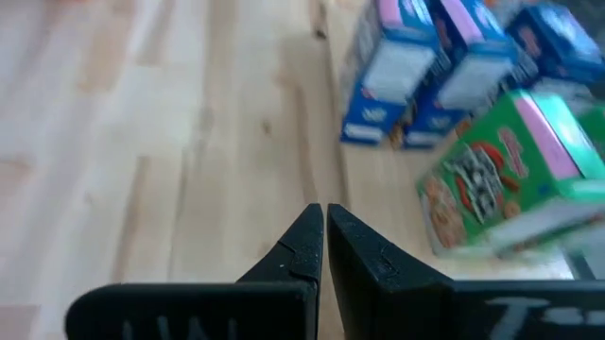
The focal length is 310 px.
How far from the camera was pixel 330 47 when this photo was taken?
377 millimetres

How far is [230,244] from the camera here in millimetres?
274

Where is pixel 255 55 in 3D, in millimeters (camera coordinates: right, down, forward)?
(-61, -150, 408)

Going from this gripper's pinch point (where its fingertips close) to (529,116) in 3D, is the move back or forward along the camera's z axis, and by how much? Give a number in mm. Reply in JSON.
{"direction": "forward", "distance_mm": 67}

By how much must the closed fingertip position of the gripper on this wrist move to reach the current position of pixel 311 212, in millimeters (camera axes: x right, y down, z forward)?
(-7, -5, -12)

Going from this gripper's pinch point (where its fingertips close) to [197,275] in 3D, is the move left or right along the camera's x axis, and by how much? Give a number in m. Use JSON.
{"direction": "left", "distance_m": 0.098}

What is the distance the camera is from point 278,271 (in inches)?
2.43

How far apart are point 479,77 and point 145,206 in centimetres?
29.5

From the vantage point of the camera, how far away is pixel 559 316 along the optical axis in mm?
35

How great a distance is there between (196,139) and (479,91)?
26.5 cm

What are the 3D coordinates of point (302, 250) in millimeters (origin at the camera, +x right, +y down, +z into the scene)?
(0, 19, 71)

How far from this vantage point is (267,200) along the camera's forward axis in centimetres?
30.2

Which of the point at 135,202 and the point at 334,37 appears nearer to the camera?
the point at 135,202

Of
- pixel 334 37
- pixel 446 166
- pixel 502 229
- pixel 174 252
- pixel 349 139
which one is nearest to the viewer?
pixel 502 229

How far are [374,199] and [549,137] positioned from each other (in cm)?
13.5

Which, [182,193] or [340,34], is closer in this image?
[182,193]

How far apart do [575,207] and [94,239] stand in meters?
0.335

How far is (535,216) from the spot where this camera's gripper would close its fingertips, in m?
0.137

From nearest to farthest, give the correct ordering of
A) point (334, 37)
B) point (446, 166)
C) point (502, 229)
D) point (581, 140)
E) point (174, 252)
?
point (581, 140) < point (502, 229) < point (446, 166) < point (174, 252) < point (334, 37)

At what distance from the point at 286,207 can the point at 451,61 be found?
7.34 inches

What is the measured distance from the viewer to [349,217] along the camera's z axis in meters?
0.093

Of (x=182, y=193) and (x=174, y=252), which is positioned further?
(x=182, y=193)

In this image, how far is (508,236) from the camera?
198mm

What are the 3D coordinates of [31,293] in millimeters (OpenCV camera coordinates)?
(-203, 94, 230)

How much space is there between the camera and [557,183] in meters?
0.155

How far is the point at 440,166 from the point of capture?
251 mm

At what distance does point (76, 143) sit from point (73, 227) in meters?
0.089
